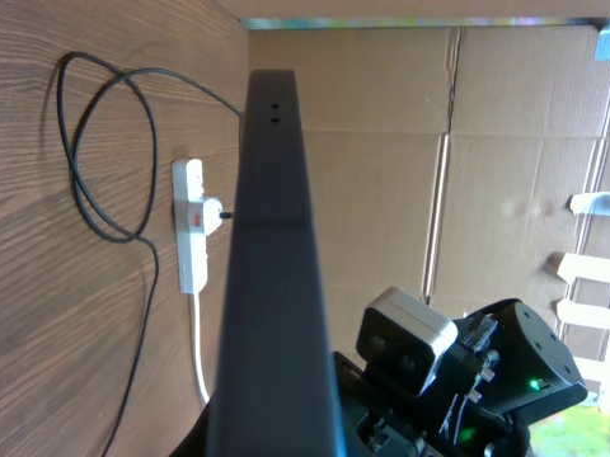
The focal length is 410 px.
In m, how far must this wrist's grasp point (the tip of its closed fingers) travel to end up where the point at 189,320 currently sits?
0.621

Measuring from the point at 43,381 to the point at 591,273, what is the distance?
40.89 inches

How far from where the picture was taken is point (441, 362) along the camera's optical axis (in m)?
0.214

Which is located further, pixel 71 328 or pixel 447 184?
pixel 447 184

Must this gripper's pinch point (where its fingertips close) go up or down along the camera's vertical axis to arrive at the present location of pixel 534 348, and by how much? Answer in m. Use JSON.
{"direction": "down", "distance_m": 0.039}

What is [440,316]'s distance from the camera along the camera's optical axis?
0.219 meters

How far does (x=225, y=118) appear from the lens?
31.10 inches

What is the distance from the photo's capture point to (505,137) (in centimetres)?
89.2

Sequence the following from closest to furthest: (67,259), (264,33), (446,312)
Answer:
(67,259) → (264,33) → (446,312)

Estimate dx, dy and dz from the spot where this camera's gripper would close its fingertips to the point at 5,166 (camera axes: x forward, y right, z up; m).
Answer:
(0.207, -0.224, 0.081)

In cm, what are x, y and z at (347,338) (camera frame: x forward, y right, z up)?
(106.3, 10.7, -28.1)

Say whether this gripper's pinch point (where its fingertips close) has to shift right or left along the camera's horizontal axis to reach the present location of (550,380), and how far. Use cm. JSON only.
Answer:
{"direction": "right", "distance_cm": 15.4}

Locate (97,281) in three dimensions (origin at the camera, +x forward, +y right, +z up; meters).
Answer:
(0.425, -0.221, -0.056)

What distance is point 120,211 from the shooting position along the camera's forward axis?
1.511 feet

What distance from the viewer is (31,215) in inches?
13.00

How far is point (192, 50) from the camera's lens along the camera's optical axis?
2.058ft

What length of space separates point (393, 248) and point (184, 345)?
535 millimetres

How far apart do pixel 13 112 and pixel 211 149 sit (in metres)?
0.430

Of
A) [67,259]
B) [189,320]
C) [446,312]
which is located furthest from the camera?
[446,312]

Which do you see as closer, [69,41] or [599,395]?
[69,41]

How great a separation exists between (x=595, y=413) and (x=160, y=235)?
110.6 centimetres

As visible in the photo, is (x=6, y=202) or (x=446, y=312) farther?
(x=446, y=312)

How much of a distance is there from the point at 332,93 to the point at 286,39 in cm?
15.4

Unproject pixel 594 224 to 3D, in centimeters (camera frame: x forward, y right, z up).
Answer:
(90.8, 61.5, 0.9)

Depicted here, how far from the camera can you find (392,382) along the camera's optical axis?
0.229 metres

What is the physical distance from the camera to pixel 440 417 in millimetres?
225

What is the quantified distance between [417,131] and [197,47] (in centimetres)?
50.1
